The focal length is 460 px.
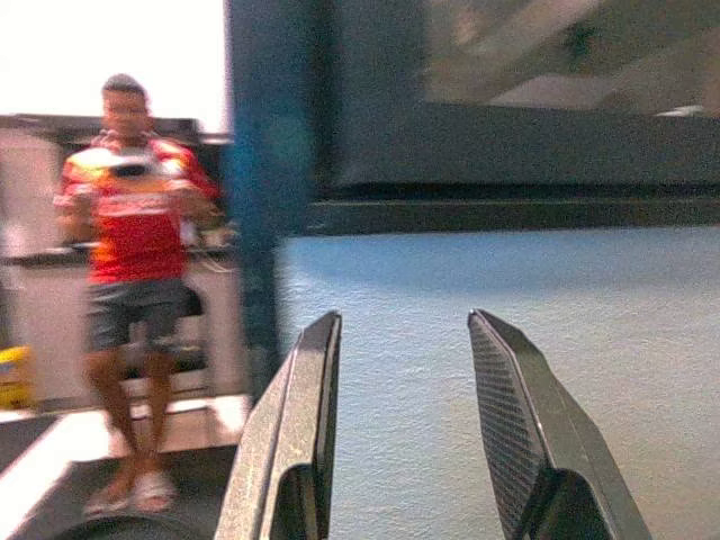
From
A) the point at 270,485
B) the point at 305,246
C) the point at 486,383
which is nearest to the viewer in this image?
the point at 270,485

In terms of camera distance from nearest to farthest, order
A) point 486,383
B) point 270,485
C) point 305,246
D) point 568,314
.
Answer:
point 270,485
point 486,383
point 305,246
point 568,314

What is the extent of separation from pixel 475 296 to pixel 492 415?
0.972ft

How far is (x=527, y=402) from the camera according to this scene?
0.249 ft

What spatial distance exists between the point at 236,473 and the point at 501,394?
0.049m

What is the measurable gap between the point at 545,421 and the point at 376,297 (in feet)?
0.914

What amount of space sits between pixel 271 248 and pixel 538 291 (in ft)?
0.767

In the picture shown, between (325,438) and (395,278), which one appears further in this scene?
(395,278)

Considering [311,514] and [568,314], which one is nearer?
[311,514]

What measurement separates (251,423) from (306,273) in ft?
0.843

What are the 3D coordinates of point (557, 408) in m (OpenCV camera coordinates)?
(0.032, 0.024, 0.074)

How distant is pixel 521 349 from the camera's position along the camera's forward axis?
0.282 ft

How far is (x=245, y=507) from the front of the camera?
62 mm

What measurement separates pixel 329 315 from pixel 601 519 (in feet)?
0.196

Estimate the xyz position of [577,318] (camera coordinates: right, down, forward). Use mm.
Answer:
(199, 53, 416)

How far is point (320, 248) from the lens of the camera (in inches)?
12.98

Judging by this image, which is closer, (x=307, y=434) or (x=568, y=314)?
(x=307, y=434)

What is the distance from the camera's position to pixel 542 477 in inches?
2.69

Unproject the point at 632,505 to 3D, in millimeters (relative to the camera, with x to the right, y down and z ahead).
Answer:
(37, 34, 62)

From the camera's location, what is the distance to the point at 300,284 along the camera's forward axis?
1.081ft

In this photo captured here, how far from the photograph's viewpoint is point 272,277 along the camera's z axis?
331mm

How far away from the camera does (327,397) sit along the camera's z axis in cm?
7.8

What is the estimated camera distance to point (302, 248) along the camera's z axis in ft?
1.072
